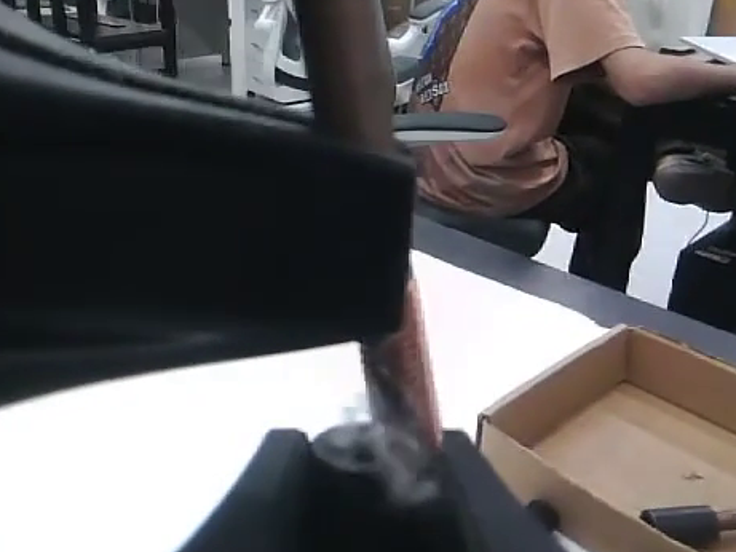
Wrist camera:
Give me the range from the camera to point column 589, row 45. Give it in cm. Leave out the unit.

131.6

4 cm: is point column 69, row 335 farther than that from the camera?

Yes.

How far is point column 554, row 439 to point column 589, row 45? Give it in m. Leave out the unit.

1.016

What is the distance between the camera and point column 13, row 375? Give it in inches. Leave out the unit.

3.4

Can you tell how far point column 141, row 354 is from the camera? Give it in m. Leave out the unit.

0.090

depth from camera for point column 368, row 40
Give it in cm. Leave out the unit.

9.1

